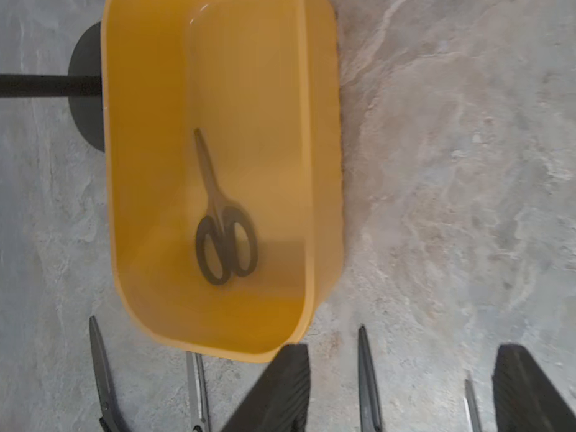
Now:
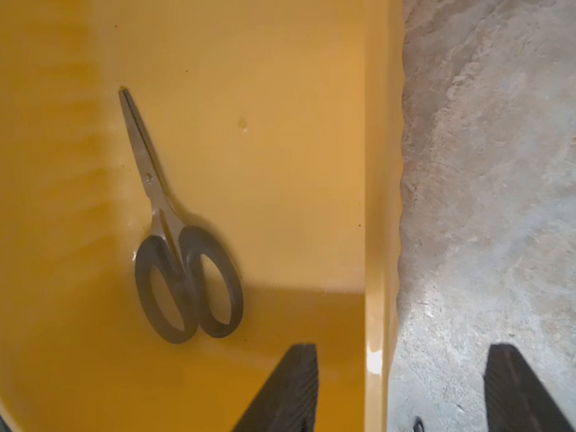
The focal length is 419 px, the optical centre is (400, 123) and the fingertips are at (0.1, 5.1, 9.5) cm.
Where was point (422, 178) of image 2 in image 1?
[355, 164]
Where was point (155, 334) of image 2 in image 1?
[204, 280]
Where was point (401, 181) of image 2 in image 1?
[342, 167]
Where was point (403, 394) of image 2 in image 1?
[353, 308]
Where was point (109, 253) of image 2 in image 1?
[182, 229]
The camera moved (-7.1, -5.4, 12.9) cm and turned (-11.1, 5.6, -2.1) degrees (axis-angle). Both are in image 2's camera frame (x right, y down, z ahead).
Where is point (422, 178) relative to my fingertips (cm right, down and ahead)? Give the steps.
Same point in image 1: (355, 164)
Lens distortion: small
Corrected for the turn = (355, 164) rotated by (11.1, -5.6, 2.1) degrees = (313, 80)
Shift in x = 313 - 422 = -109 px
Pixels from centre = 313 - 400 = -87 px
Depth = (focal length * move right - pixels from centre * move ahead) / shift = (419 * (-7.1) - (-87) * 12.9) / (-109) = (-2974.9 - (-1122.3)) / (-109) = -1852.6 / (-109) = 17.0 cm
Right of the camera = (x - centre x) * depth / focal length = (422 - 400) * 17.0 / 419 = 0.9 cm
Down from the camera = (y - centre y) * depth / focal length = (178 - 123) * 17.0 / 419 = 2.2 cm
From the fingertips = (right, down, depth) - fingertips = (0.9, 2.2, 17.0) - (0.1, 5.1, 9.5) = (0.8, -2.9, 7.5) cm
Between the fingers? no
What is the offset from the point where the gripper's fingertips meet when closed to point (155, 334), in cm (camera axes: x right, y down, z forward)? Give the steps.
Same point in image 1: (204, 280)
Lens distortion: small
Corrected for the turn = (204, 280) rotated by (11.1, -5.6, 2.1) degrees = (159, 190)
Shift in y = 190 - 334 = -144 px
Pixels from centre = 190 - 123 = 67 px
Depth = (focal length * move down - pixels from centre * move ahead) / shift = (419 * (-5.4) - 67 * 12.9) / (-144) = (-2262.6 - 864.3) / (-144) = -3126.9 / (-144) = 21.7 cm
Right of the camera: about -12.7 cm
Down from the camera: about 10.2 cm
From the fingertips = (right, down, depth) - fingertips = (-12.7, 10.2, 21.7) - (0.1, 5.1, 9.5) = (-12.8, 5.1, 12.2) cm
Between the fingers? no
